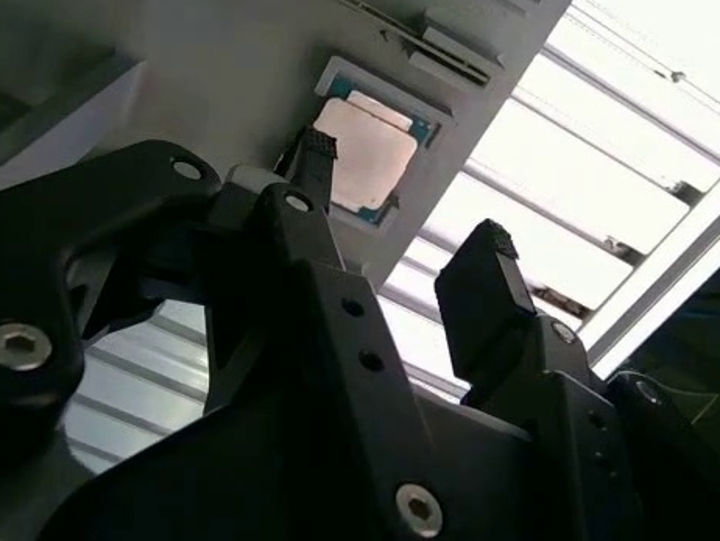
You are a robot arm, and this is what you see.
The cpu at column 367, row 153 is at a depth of 0.259m.
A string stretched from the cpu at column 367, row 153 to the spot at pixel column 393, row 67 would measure 0.037m.
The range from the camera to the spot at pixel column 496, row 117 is 0.270m.
